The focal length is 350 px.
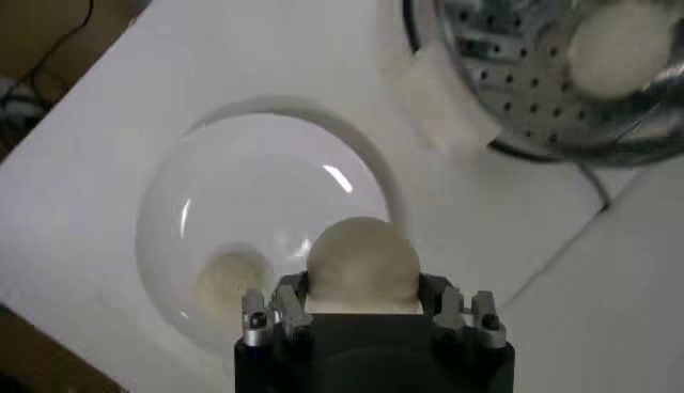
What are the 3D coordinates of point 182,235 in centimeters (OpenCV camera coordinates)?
(-20.7, 4.7, 44.0)

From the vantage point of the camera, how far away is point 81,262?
0.435 m

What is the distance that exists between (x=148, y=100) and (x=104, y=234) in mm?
175

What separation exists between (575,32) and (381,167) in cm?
24.2

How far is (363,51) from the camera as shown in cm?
42.7

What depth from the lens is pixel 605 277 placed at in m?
0.435

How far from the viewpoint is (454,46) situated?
234mm

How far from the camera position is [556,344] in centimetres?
41.9

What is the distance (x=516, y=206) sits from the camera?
48.7cm

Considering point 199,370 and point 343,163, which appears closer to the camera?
point 343,163

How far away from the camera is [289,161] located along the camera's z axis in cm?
43.5

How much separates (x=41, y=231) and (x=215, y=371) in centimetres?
28.2

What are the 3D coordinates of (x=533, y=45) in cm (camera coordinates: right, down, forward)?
(16.7, -13.5, 30.8)

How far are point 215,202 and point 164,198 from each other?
5.9 cm

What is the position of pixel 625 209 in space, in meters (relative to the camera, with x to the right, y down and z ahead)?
(0.394, 0.017, 0.489)

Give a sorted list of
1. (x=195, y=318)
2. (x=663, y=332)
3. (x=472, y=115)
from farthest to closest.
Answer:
1. (x=195, y=318)
2. (x=663, y=332)
3. (x=472, y=115)

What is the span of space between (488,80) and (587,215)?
1.053 ft

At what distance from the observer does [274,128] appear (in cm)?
41.4

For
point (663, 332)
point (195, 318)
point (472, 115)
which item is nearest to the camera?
point (472, 115)

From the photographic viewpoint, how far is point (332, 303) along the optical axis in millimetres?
213

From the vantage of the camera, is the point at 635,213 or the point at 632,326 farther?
the point at 635,213

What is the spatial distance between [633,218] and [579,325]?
175mm

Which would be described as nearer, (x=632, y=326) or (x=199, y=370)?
(x=632, y=326)
